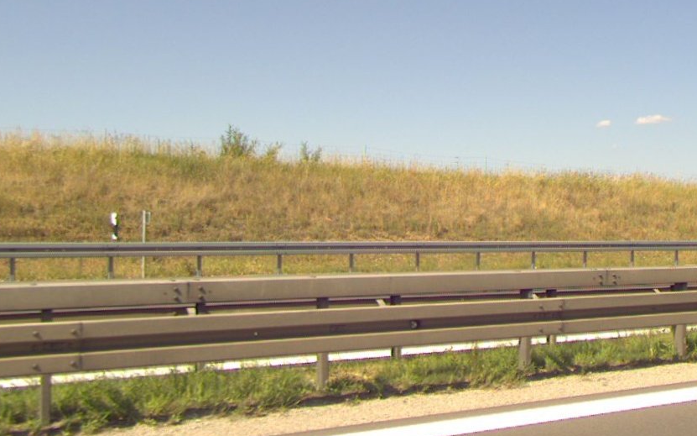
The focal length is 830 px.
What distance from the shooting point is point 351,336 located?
6263 millimetres

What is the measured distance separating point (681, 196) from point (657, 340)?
2747 centimetres

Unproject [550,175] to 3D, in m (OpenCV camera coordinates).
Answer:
(8.00, -1.61, 32.03)

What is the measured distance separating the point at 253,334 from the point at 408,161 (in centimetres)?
2444

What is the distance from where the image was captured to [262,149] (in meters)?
28.8

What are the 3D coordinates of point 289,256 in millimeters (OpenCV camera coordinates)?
(-1559, 998, 22593)

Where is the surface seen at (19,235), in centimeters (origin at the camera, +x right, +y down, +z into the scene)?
(-791, 40, 2063)

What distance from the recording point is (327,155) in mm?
29021

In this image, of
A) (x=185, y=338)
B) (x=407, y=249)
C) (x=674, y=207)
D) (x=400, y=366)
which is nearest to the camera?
(x=185, y=338)

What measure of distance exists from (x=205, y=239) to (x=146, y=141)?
25.7 ft

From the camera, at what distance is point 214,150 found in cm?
2979

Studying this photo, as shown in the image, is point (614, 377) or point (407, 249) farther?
point (407, 249)

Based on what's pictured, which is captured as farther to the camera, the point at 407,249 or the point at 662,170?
the point at 662,170

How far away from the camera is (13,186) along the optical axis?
22.2 metres

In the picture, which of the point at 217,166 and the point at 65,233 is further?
the point at 217,166

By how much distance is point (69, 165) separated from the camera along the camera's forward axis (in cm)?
2395

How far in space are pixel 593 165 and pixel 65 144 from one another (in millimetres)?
22818

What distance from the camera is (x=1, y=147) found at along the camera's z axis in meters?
23.9

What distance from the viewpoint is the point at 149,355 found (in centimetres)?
560

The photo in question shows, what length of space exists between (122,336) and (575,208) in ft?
86.4

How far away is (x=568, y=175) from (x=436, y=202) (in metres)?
7.85

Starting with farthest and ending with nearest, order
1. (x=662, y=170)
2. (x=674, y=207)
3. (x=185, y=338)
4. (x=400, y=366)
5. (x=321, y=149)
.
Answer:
(x=662, y=170), (x=674, y=207), (x=321, y=149), (x=400, y=366), (x=185, y=338)

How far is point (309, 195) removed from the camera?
25776mm
